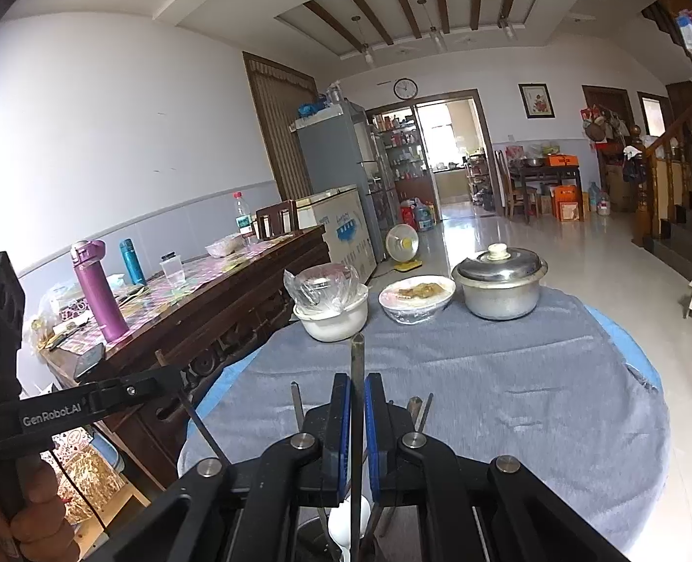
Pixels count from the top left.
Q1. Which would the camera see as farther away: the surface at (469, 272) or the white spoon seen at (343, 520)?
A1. the surface at (469, 272)

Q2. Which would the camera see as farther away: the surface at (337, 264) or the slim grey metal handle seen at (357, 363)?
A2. the surface at (337, 264)

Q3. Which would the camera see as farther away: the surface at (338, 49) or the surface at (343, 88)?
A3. the surface at (343, 88)

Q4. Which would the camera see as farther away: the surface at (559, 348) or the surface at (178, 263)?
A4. the surface at (178, 263)

